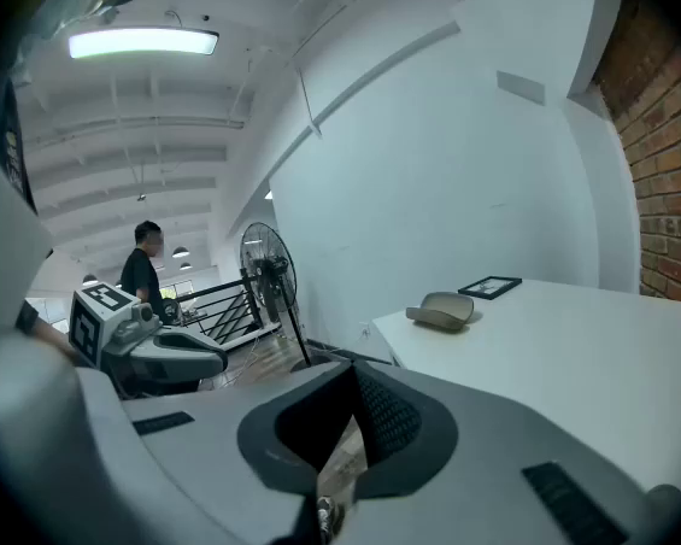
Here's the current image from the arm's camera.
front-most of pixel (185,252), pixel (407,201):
Pixel (407,201).
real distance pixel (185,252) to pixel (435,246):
553.9 cm.
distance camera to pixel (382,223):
109.8 cm.
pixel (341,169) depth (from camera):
121.7 cm.
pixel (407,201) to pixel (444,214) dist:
21.9 cm.
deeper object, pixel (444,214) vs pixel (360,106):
Pixel (360,106).
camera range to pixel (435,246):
89.6 cm.
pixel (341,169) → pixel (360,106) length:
46.4 cm.
